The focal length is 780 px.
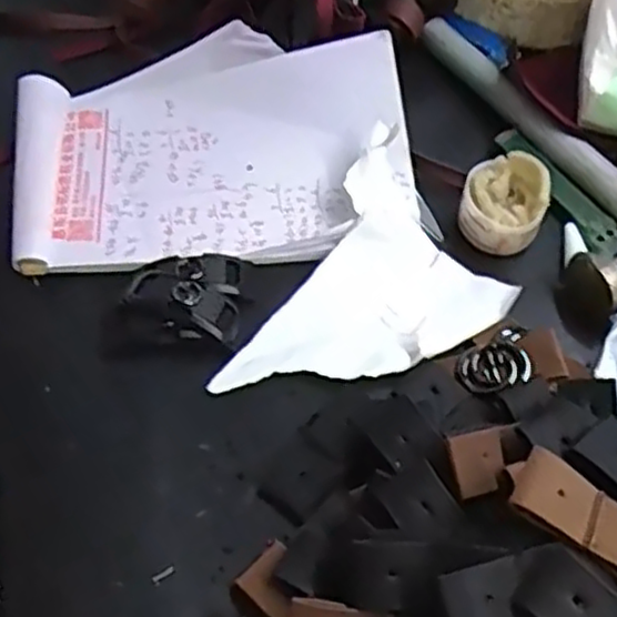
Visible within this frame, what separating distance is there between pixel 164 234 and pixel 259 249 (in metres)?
0.052

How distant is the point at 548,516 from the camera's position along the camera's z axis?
274 millimetres

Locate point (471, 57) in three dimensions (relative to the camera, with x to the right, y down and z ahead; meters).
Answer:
(0.100, -0.154, 0.484)

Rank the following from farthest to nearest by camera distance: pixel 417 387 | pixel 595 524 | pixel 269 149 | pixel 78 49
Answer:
pixel 78 49 → pixel 269 149 → pixel 417 387 → pixel 595 524

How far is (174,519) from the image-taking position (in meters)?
0.344

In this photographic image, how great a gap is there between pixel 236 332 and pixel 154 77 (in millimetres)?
192

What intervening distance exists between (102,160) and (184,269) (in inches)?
4.08

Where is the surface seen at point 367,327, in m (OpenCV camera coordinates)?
(0.030, 0.010, 0.390)

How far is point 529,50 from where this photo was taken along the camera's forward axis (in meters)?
0.506

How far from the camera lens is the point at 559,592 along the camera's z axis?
26.4 centimetres

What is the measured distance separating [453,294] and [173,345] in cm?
14.5

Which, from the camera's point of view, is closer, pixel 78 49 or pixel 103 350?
pixel 103 350

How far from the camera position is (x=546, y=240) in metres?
0.427

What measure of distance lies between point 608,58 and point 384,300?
7.15 inches

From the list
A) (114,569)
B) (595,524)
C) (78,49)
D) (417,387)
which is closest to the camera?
(595,524)

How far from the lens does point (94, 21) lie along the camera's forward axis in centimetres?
53.3

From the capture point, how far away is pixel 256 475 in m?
0.357

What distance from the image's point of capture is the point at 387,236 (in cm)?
41.5

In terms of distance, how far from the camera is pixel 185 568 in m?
0.333

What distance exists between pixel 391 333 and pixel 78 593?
7.26 inches

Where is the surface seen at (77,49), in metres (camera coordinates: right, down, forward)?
(-0.154, -0.172, 0.533)

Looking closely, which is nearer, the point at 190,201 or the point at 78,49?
the point at 190,201
